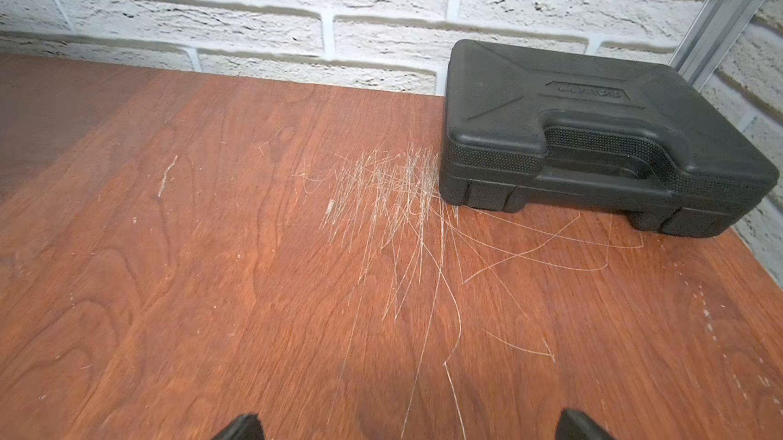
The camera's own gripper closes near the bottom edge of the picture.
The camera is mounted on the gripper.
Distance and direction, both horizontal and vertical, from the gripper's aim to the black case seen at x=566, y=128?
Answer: Adjust 12.3cm to the right and 6.1cm up.
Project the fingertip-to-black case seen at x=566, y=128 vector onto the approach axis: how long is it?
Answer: About 20.8cm along the axis.
